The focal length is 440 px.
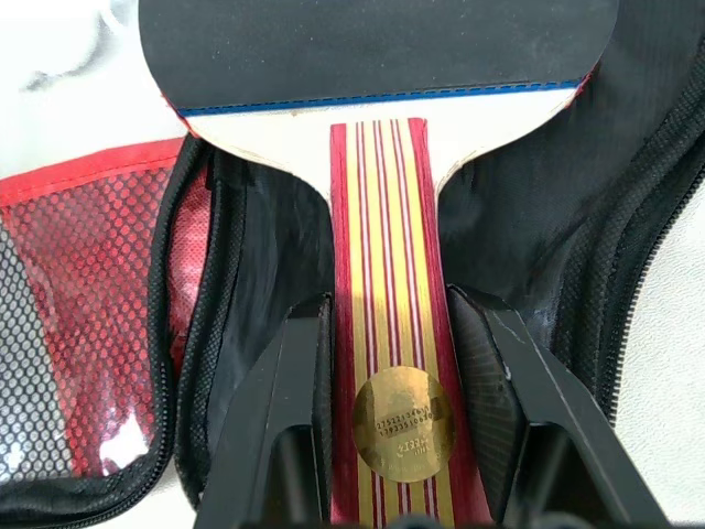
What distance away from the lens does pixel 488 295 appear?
8.7 cm

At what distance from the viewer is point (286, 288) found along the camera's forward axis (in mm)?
130

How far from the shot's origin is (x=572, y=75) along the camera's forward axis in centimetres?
11.1

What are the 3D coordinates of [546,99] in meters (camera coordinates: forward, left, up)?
(0.112, -0.052, 0.042)

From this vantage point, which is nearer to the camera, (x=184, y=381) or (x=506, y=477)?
(x=506, y=477)

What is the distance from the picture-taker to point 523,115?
0.114 meters

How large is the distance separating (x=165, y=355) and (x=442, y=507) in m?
0.088

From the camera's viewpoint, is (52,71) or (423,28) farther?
(52,71)

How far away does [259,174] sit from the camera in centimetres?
13.8

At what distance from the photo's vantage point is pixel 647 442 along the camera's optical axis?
11.4cm

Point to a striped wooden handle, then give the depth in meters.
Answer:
(386, 222), 0.100 meters

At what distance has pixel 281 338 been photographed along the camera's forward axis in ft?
0.245

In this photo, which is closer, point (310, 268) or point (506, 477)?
point (506, 477)

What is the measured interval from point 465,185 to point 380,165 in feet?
0.109

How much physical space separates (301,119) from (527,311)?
0.261ft

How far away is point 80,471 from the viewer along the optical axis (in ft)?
0.425

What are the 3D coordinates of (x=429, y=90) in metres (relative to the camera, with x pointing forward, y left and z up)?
(0.116, -0.022, 0.046)

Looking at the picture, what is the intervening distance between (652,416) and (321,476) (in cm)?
9.9
